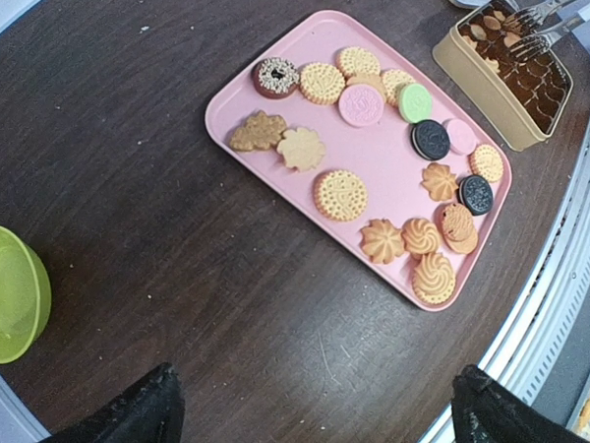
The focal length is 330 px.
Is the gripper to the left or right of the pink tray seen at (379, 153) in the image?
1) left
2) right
1) left
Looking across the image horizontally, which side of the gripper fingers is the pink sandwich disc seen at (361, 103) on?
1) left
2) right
2) right
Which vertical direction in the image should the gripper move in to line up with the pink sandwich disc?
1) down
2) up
2) up
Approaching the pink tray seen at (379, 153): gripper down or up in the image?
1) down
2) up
2) up
